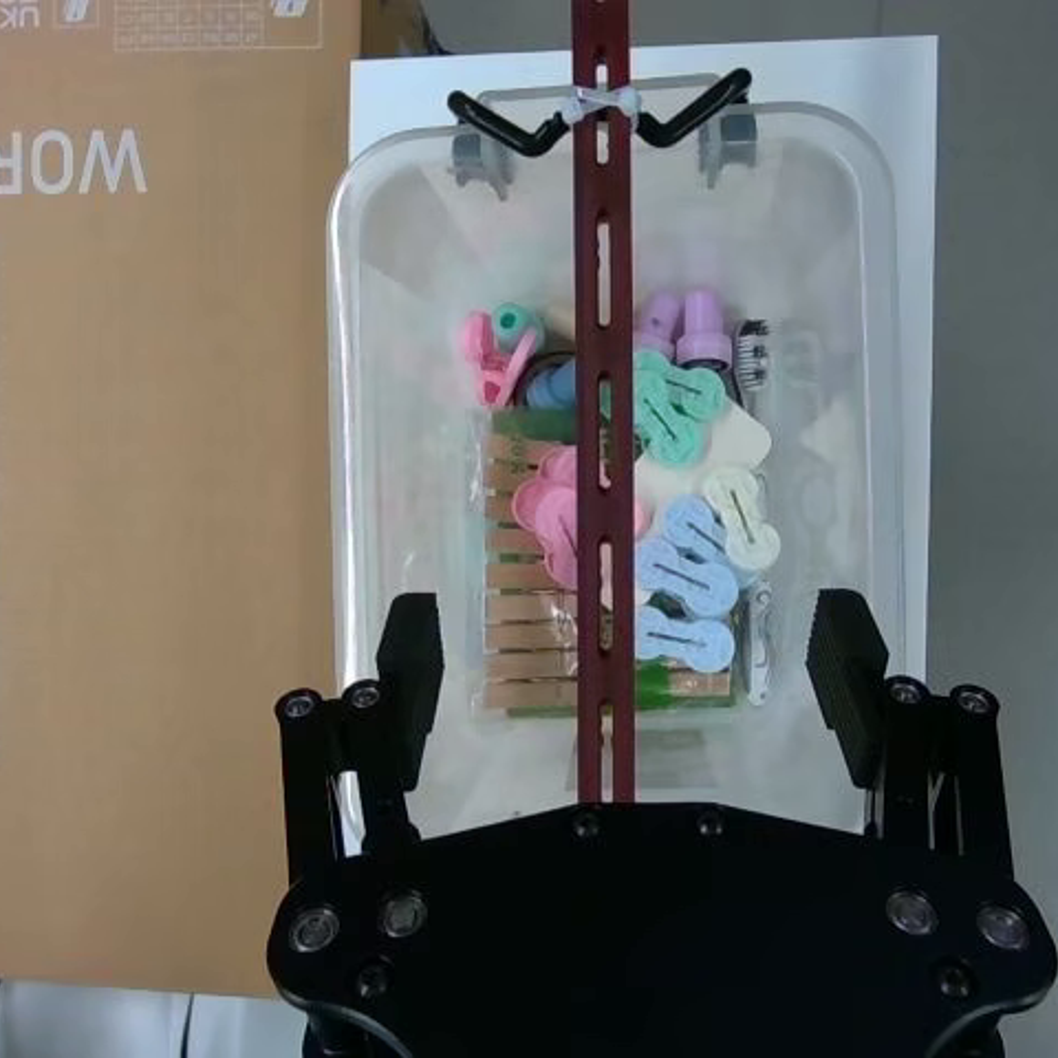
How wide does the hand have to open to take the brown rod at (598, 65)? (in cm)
1.8cm
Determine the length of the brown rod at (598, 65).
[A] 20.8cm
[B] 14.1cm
[A] 20.8cm
